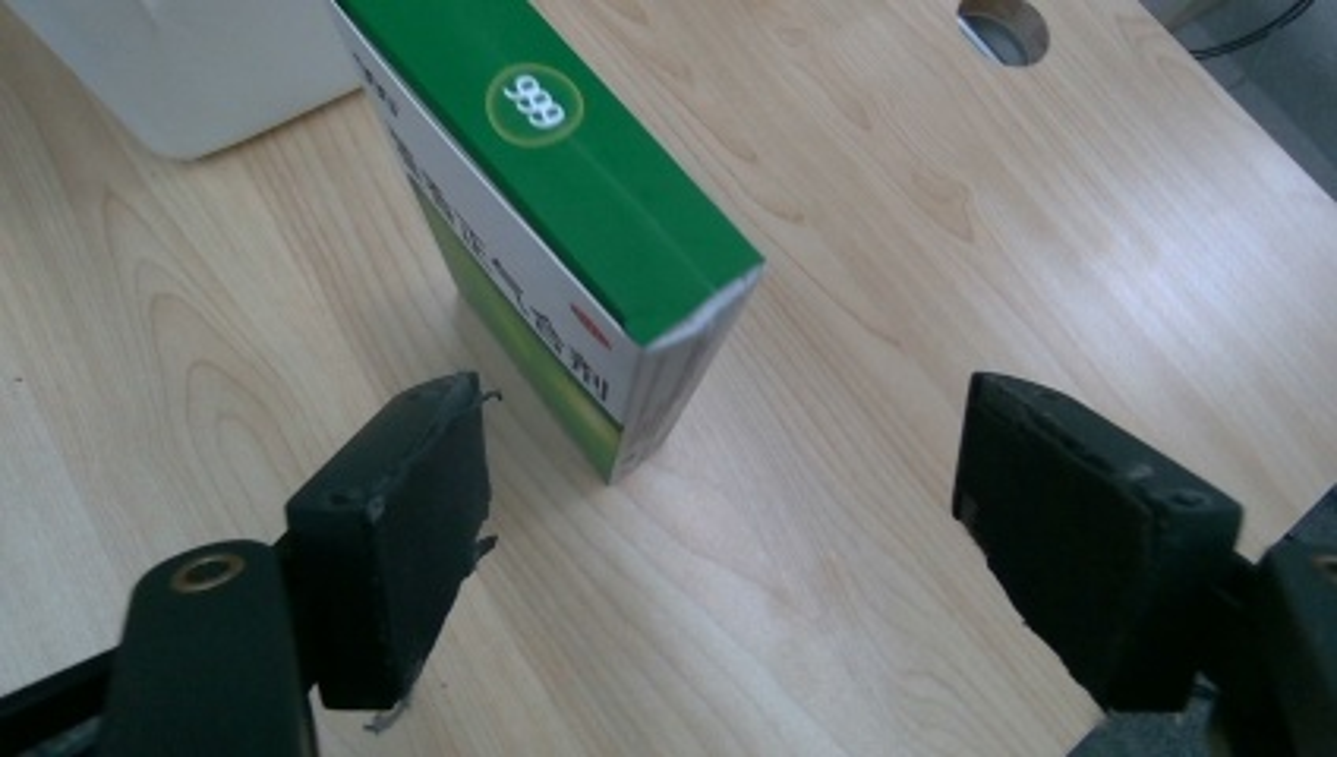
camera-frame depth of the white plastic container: 259 millimetres
